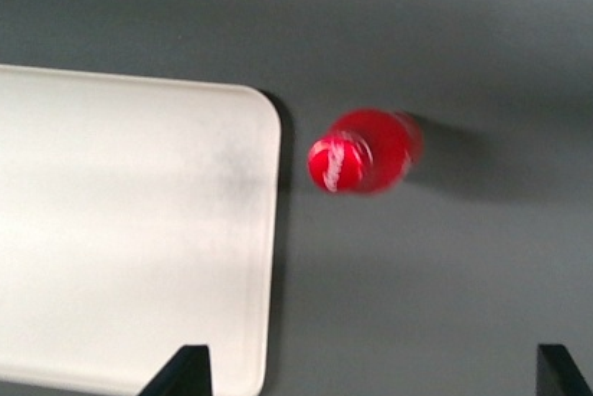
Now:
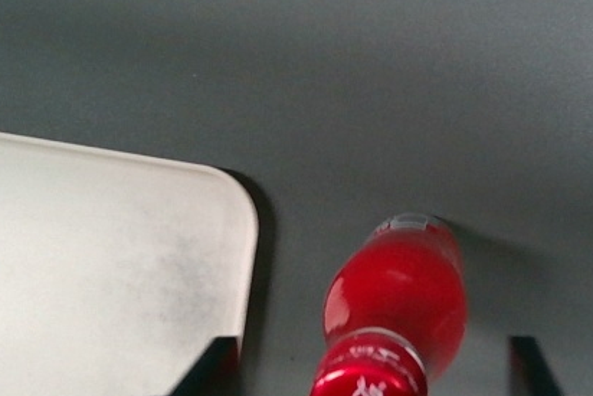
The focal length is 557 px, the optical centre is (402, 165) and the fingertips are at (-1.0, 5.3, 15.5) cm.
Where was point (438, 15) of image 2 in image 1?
out of view
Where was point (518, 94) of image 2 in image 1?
[457, 20]
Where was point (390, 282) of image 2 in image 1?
[358, 121]
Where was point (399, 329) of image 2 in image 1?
[358, 132]
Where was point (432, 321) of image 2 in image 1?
[386, 149]
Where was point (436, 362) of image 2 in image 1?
[388, 168]
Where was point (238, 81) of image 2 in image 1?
[258, 25]
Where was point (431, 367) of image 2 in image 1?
[383, 168]
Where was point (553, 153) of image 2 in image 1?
[484, 60]
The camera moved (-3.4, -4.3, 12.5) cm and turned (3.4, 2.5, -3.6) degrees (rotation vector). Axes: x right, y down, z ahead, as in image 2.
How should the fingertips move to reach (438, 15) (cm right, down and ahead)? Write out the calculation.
In image 1: out of view, so can't triangulate
Depth ~ 29.7 cm
Right of the camera = (x - centre x) * depth / focal length = (438 - 402) * 29.7 / 557 = 1.9 cm
Down from the camera = (y - centre y) * depth / focal length = (15 - 165) * 29.7 / 557 = -8.0 cm
Offset = (right, down, depth) - fingertips = (1.9, -8.0, 29.7) - (-1.0, 5.3, 15.5) = (2.9, -13.3, 14.2) cm
Between the fingers? no
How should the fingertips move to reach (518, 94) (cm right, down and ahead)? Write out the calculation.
In image 1: (457, 20)
Lens distortion: small
Corrected for the turn = (457, 20) rotated by (-3.4, -2.5, 3.6) degrees = (440, 58)
Shift in x = 440 - 518 = -78 px
Pixels from centre = 440 - 402 = 38 px
Depth = (focal length * move right - pixels from centre * move ahead) / shift = (557 * (-3.4) - 38 * 12.5) / (-78) = (-1893.8 - 475) / (-78) = -2368.8 / (-78) = 30.4 cm
Right of the camera = (x - centre x) * depth / focal length = (518 - 402) * 30.4 / 557 = 6.3 cm
Down from the camera = (y - centre y) * depth / focal length = (94 - 165) * 30.4 / 557 = -3.9 cm
Offset = (right, down, depth) - fingertips = (6.3, -3.9, 30.4) - (-1.0, 5.3, 15.5) = (7.3, -9.2, 14.9) cm
Between the fingers? no
